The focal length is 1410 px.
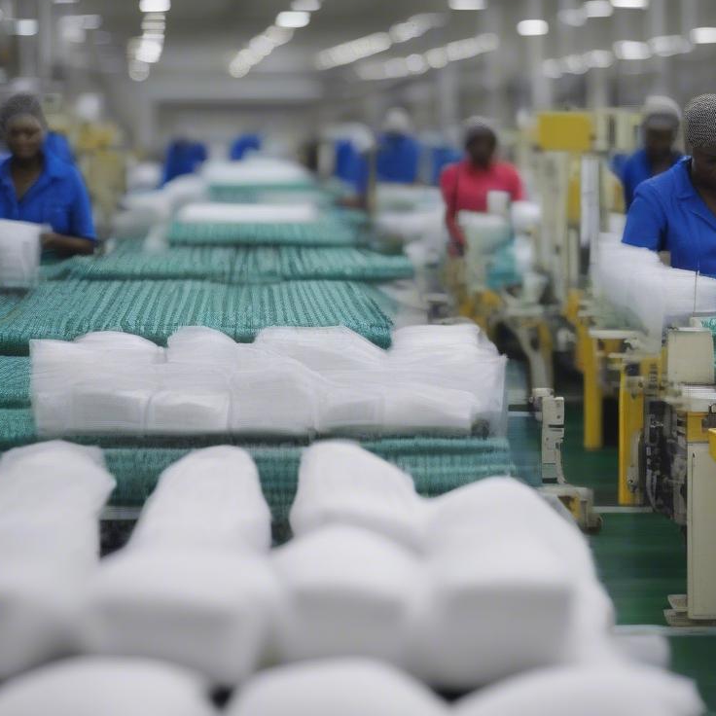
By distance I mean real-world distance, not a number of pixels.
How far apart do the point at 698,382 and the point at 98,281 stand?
2462 millimetres

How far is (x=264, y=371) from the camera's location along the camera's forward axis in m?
2.92

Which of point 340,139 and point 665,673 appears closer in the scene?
point 665,673

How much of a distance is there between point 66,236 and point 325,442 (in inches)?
143

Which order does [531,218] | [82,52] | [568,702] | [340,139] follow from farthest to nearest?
[82,52] → [340,139] → [531,218] → [568,702]

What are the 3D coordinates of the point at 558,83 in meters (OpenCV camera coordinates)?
(2.68, -3.67, 18.72)

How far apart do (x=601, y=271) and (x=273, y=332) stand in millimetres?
1751

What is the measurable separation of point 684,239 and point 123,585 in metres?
3.29

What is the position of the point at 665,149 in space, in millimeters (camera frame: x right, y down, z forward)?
(1572, -1065, 7146)

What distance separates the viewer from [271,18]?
30331 millimetres

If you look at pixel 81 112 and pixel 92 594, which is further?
pixel 81 112

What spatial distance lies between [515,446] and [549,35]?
24.6m

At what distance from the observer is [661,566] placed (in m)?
4.87

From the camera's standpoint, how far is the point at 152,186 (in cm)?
1901

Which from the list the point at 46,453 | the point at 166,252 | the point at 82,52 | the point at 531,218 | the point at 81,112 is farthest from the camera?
the point at 82,52

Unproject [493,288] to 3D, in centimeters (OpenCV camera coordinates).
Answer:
(76, -39, 787)

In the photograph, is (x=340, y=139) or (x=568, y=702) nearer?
(x=568, y=702)

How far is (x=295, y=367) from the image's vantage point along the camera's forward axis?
2958 millimetres

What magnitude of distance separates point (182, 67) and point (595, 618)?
41.6 m

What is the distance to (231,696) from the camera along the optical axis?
203 centimetres

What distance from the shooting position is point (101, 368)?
307 cm

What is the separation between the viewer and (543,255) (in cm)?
793

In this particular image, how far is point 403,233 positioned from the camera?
1010 centimetres
